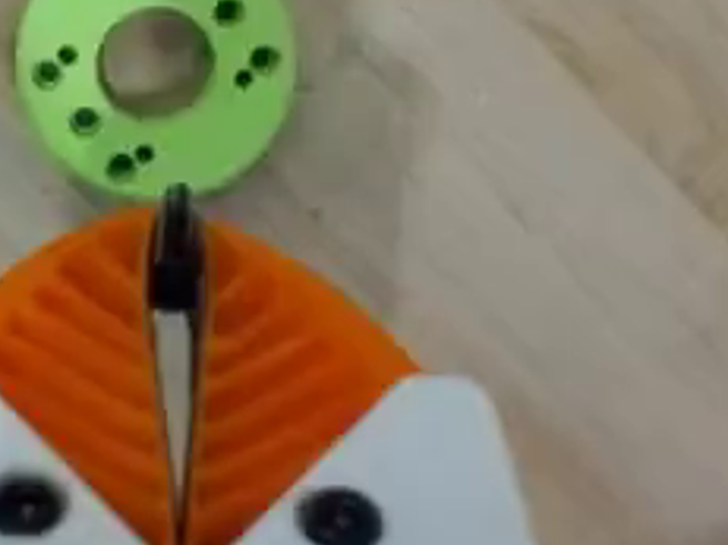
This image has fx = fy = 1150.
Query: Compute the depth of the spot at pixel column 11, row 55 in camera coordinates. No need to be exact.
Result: 36 centimetres
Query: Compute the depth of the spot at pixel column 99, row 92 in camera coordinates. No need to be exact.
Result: 35 centimetres
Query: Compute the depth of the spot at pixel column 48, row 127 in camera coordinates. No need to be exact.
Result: 35 centimetres
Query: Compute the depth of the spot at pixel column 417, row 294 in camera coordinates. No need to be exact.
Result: 42 centimetres
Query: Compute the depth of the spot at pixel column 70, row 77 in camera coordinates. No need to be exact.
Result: 35 centimetres
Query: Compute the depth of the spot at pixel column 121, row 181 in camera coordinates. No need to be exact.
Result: 36 centimetres
